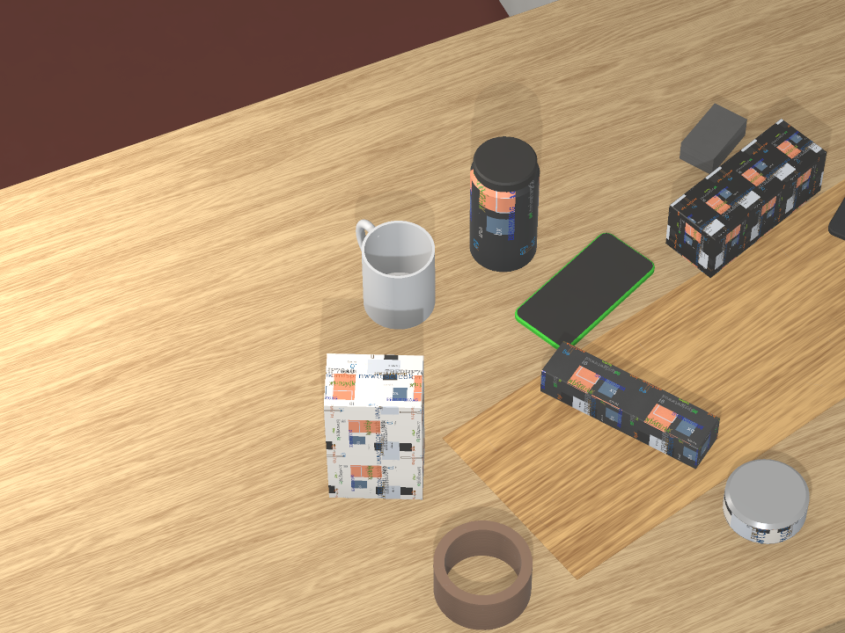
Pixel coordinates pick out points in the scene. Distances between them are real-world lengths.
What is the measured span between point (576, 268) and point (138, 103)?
1457 millimetres

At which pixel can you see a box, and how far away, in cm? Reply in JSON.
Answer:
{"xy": [629, 404], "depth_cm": 290.1}

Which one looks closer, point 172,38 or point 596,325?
point 596,325

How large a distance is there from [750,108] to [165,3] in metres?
1.518

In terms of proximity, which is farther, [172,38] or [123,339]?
[172,38]

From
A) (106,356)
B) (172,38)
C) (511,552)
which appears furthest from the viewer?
(172,38)

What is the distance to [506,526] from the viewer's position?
2802 mm

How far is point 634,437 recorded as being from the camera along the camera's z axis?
292.0cm

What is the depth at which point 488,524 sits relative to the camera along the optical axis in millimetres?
2803

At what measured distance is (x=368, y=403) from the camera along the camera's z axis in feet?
9.025

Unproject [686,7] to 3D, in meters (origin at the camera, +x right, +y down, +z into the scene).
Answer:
(0.307, -0.360, 3.290)

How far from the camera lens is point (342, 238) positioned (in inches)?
121.44

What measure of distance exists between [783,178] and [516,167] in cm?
30.7

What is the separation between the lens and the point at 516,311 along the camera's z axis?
3013mm

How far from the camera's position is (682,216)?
3.017 metres

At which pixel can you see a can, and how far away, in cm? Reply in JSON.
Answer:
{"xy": [766, 501], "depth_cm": 283.3}

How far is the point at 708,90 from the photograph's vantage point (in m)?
3.212

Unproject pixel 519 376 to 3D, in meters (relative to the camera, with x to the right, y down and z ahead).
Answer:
(0.102, 0.063, 2.971)

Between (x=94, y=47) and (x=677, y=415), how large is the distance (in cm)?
178.5
